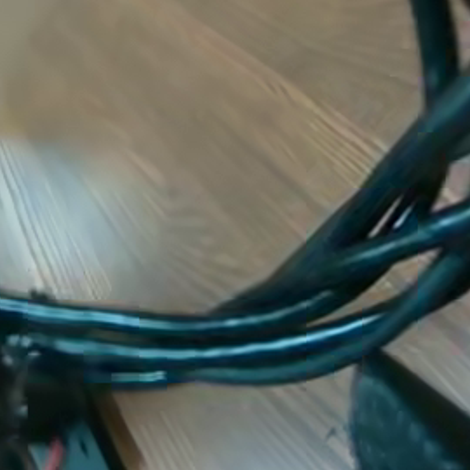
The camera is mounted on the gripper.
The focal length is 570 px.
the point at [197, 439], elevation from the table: 0.000 m
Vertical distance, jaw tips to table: 0.347 m
